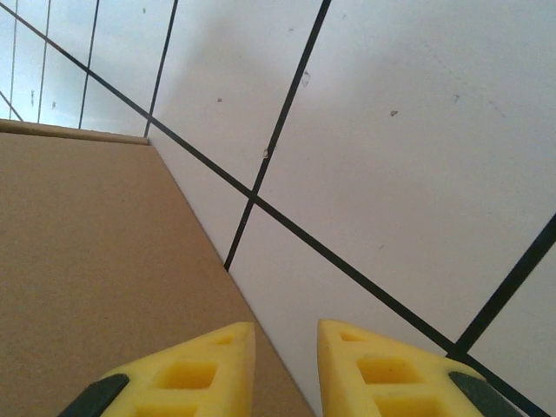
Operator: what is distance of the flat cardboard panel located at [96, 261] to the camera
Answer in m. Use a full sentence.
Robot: The range from the camera to the flat cardboard panel located at [96, 261] is 0.138m.
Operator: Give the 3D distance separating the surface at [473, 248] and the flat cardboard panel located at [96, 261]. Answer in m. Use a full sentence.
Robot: The distance of the surface at [473, 248] from the flat cardboard panel located at [96, 261] is about 0.137m.
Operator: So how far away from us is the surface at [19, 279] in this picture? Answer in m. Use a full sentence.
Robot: The distance between the lens and the surface at [19, 279] is 0.119m.
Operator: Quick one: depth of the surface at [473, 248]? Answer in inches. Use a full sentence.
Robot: Relative to the camera, the surface at [473, 248] sits at a depth of 4.0in.
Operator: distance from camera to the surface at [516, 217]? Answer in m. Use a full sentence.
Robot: Seen from the camera, the surface at [516, 217] lies at a depth of 0.094m.
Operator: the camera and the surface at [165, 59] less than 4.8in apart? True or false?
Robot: False
